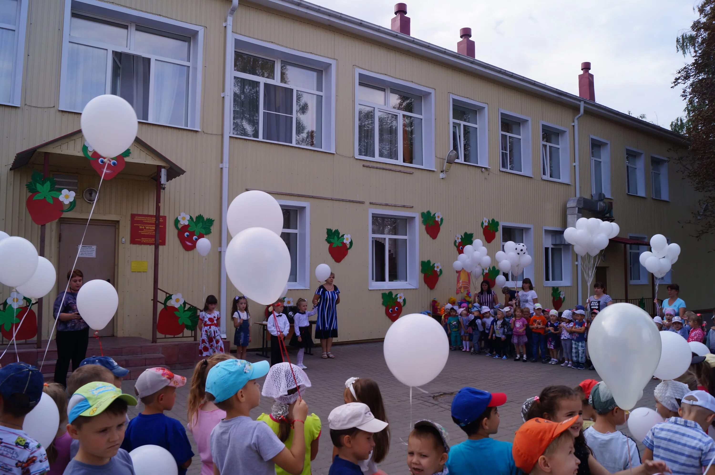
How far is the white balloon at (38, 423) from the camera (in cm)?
235.4
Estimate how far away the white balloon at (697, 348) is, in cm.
451.6
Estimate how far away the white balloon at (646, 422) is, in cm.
339.6
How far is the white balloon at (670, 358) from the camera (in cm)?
363.9
